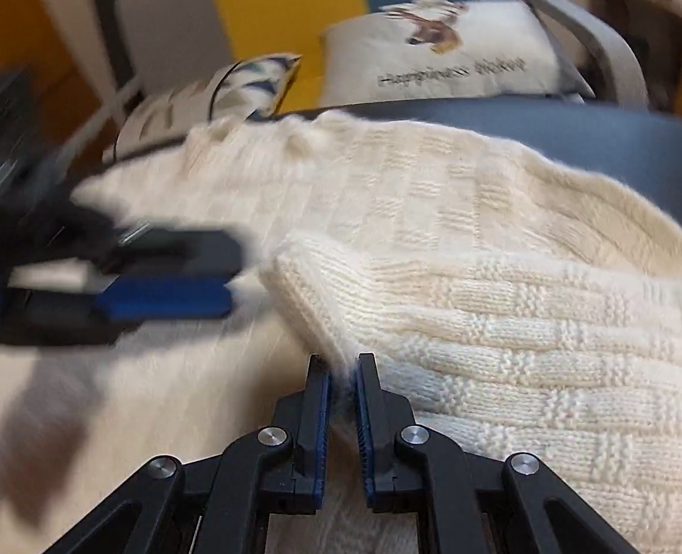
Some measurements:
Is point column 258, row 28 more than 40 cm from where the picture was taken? yes
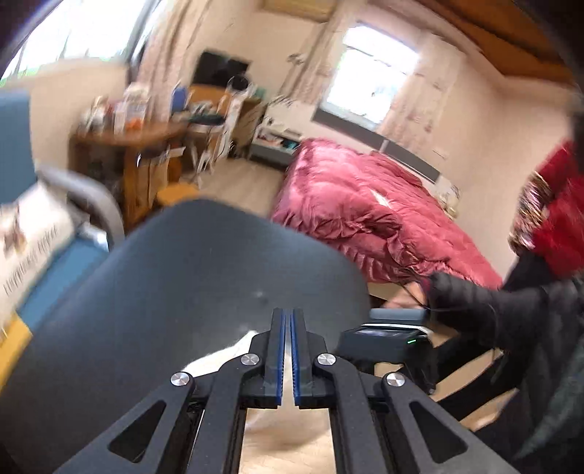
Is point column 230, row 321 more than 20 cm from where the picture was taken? yes
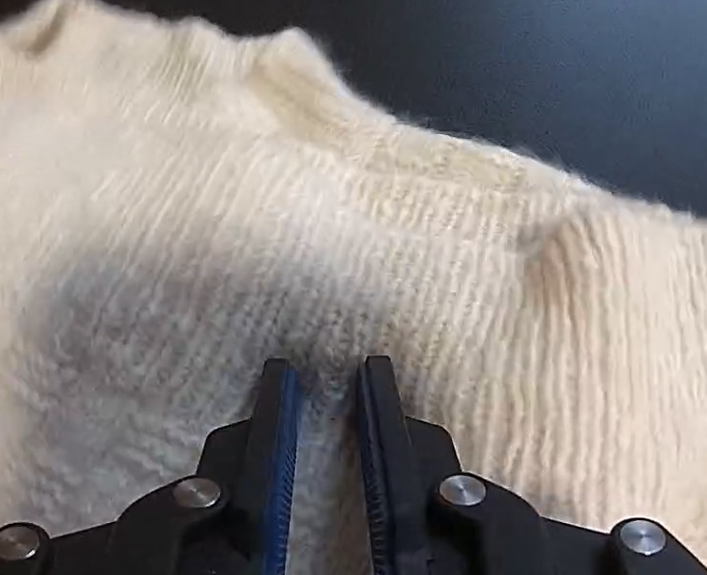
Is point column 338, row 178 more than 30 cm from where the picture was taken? no
